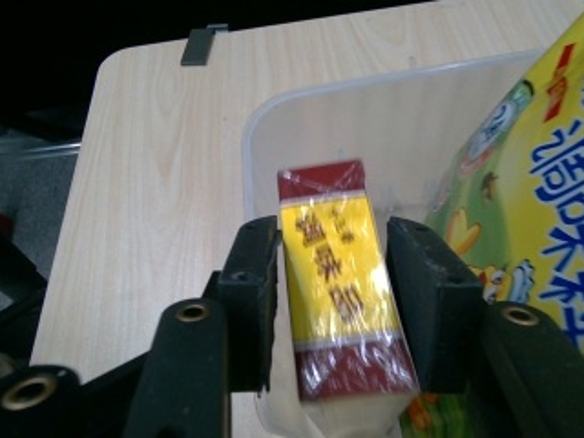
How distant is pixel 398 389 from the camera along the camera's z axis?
64mm

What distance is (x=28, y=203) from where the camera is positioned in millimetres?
1107

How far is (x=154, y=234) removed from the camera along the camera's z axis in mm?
249

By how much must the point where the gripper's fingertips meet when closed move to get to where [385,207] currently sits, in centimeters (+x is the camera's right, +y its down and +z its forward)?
(4.7, -1.4, 12.4)

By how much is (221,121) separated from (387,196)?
0.137 metres

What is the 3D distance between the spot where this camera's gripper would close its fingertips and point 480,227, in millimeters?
55

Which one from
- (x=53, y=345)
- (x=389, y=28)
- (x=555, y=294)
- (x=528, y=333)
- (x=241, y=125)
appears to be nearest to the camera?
(x=528, y=333)

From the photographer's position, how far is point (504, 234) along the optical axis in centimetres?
11.8

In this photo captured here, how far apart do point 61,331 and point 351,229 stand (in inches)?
8.25

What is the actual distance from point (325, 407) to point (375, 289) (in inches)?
0.88

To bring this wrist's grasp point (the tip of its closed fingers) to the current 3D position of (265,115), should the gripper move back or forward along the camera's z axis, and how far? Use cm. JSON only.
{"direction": "forward", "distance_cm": 5.3}

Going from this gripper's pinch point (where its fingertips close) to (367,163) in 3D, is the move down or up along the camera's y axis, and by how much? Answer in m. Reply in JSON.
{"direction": "up", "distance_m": 0.036}

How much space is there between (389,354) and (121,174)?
0.256m

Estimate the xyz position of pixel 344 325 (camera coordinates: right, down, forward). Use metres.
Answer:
(0.009, 0.019, 0.070)

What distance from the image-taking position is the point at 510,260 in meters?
0.114

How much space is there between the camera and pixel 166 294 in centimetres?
22.9

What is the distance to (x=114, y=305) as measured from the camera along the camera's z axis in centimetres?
22.9

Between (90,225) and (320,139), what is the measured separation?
0.166 m

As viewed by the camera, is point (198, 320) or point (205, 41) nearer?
point (198, 320)

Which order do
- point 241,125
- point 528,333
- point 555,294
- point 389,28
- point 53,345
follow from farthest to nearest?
1. point 389,28
2. point 241,125
3. point 53,345
4. point 555,294
5. point 528,333

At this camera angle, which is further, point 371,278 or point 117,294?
point 117,294

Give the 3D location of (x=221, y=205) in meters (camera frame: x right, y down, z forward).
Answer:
(-0.045, -0.009, 0.255)

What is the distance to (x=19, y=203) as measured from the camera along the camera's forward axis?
111.1 centimetres

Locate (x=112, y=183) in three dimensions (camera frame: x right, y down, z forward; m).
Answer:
(-0.124, -0.025, 0.273)

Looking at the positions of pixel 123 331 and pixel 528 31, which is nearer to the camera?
pixel 123 331

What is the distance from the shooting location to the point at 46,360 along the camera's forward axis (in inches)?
8.51

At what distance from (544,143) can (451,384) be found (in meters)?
0.076
